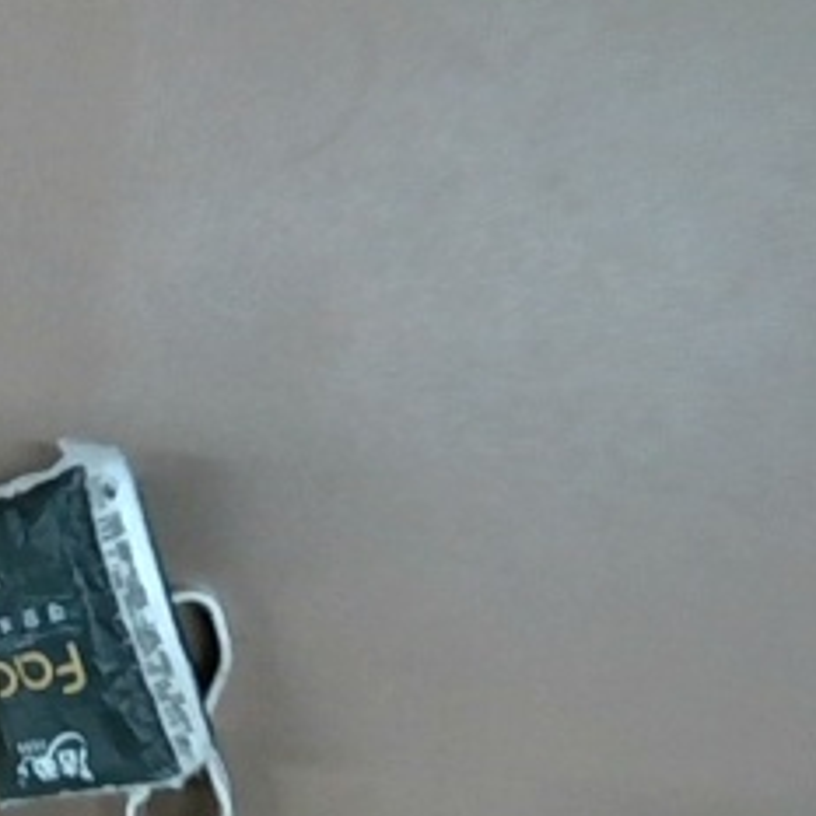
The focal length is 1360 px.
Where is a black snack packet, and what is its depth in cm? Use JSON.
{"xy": [40, 562], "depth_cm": 31.0}
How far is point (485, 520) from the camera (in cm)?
33.8
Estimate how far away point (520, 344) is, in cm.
33.2
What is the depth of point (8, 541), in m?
0.312
